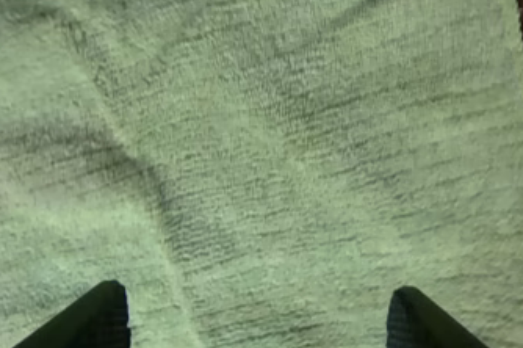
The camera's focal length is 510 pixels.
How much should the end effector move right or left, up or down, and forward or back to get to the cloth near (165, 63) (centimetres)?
left: 3.5 cm, then up: 1.7 cm, then forward: 11.4 cm
